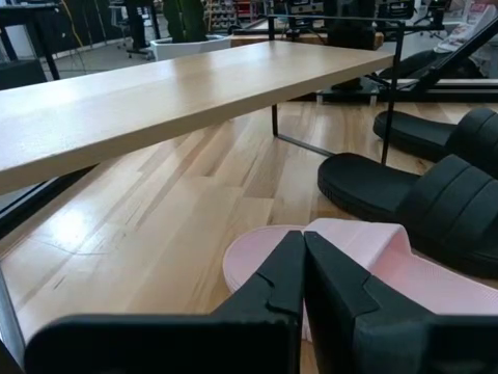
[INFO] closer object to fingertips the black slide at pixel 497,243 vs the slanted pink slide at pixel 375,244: the slanted pink slide
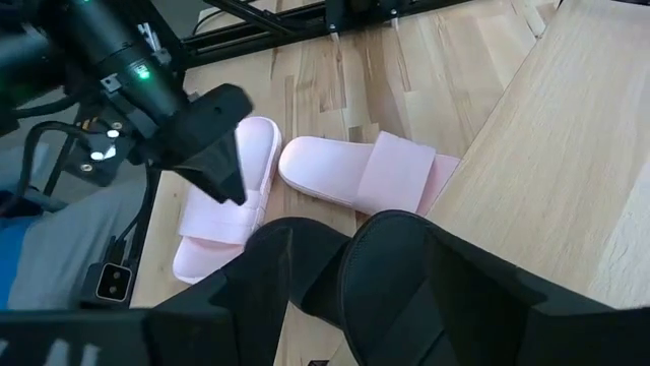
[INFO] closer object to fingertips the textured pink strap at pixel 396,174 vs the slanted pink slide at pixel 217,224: the textured pink strap
